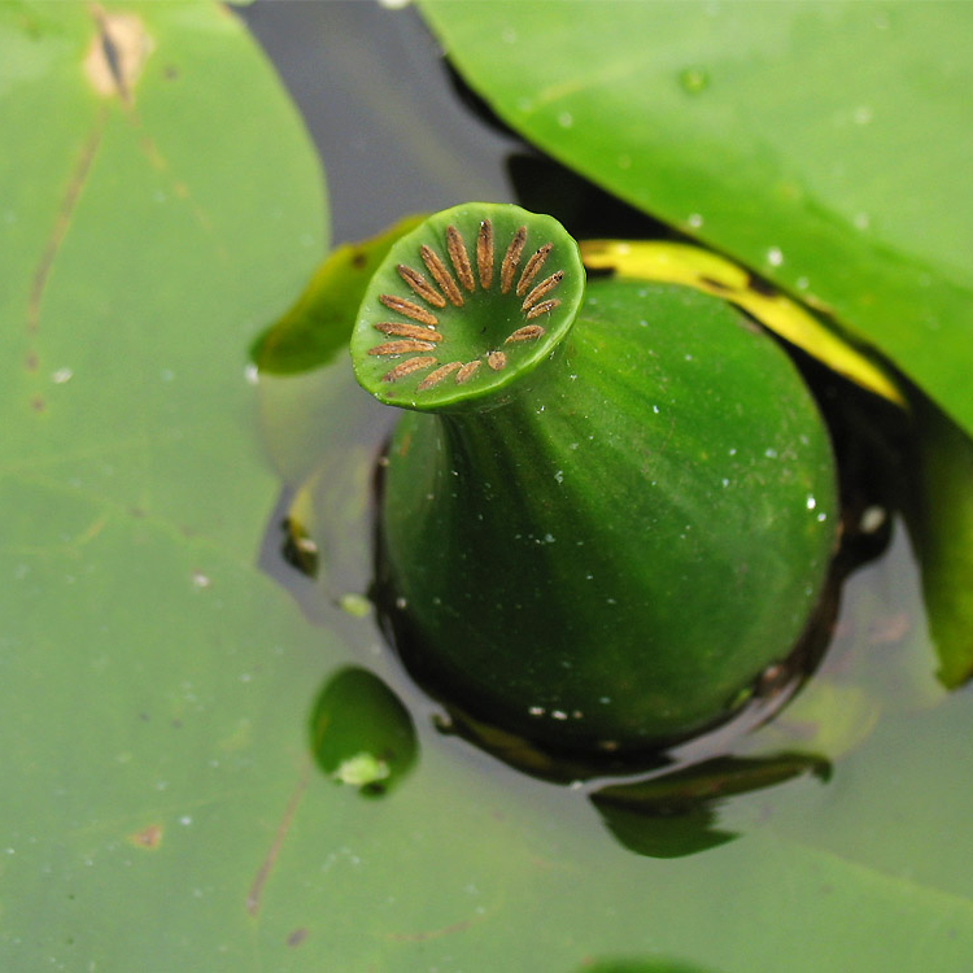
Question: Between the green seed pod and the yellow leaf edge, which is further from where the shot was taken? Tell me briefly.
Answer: The yellow leaf edge.

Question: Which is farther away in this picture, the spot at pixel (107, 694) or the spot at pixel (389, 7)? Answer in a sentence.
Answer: The spot at pixel (389, 7) lies farther out.

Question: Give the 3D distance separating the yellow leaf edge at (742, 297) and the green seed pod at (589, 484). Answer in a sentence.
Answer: It's about 2.8 cm.

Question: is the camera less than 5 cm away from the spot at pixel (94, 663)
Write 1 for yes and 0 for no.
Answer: 0

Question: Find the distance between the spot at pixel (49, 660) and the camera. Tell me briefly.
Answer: Roughly 11.4 cm from the viewpoint.

